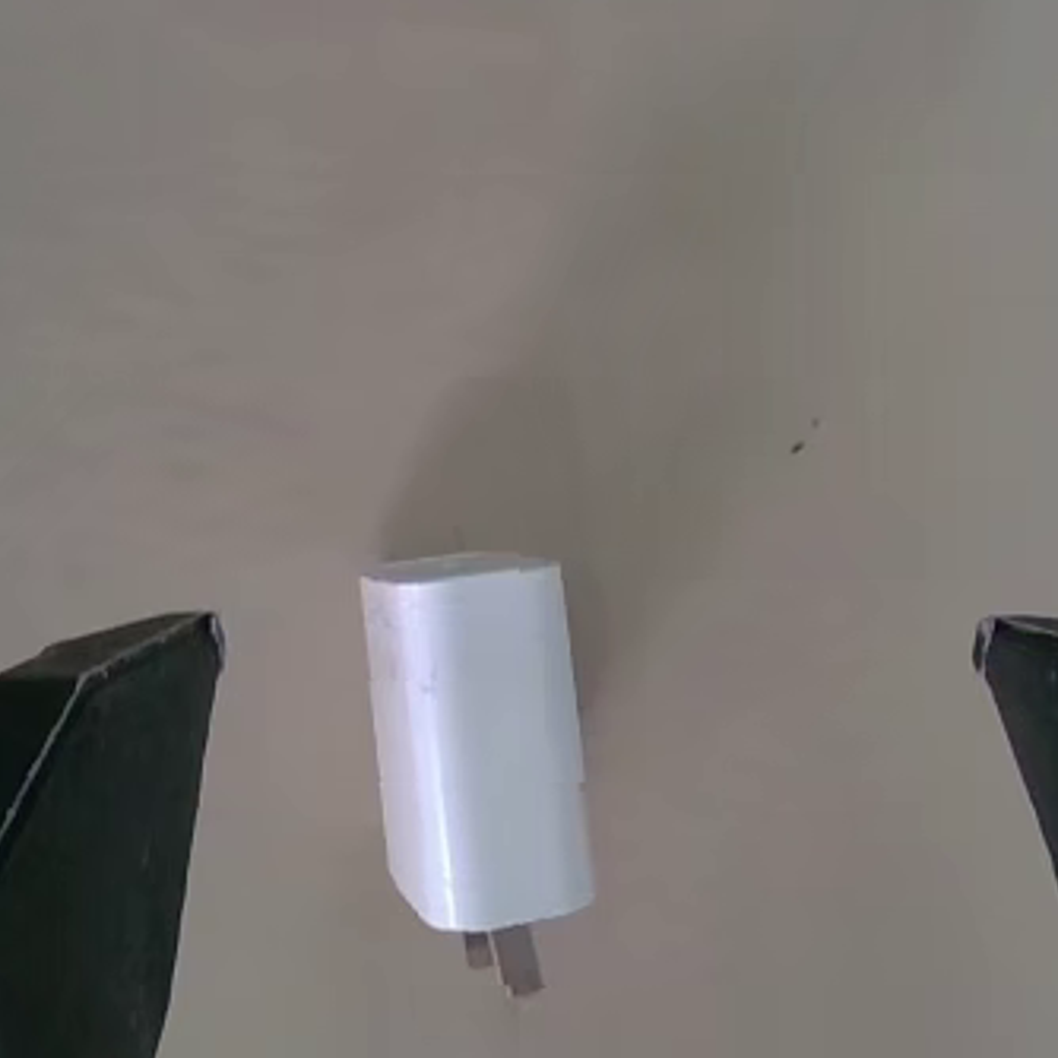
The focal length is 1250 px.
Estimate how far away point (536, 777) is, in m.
0.165
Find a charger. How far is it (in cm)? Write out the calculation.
Pixel: (476, 739)
Edge pixels: (382, 786), (583, 764)
Size in the image = √((583 - 382)² + (786 - 764)²) = 202 px
Actual size ≈ 2.7 cm
Distance = focal length × actual size / size in the image = 1250 × 2.7 / 202 = 16.7 cm
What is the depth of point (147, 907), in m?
0.085
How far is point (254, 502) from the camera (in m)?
0.186
